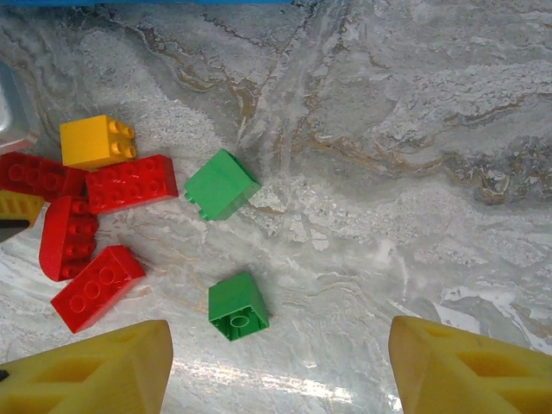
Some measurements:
**Question:** width of the glossy hollow-bottomed red brick at pixel [114, 272] (centimetres)? Roughly is fine. Number only.
**Answer:** 3

**Question:** Let's figure out how wide the orange-yellow brick at pixel [98, 141] is. Answer in centimetres. Roughly is fine. Number only.
**Answer:** 4

**Question:** Quick check: width of the green brick at pixel [222, 185] (centimetres)? Roughly is fine. Number only.
**Answer:** 4

**Question:** I need the length of the glossy hollow-bottomed red brick at pixel [114, 272]. Answer in centimetres. Roughly is fine. Number only.
**Answer:** 7

**Question:** how far away is the glossy hollow-bottomed red brick at pixel [114, 272] from the camera in this shot
Answer in centimetres. Roughly is fine. Number only.
**Answer:** 24

**Question:** Looking at this photo, what's the depth of the green brick at pixel [222, 185] (centimetres)? Roughly is fine. Number only.
**Answer:** 23

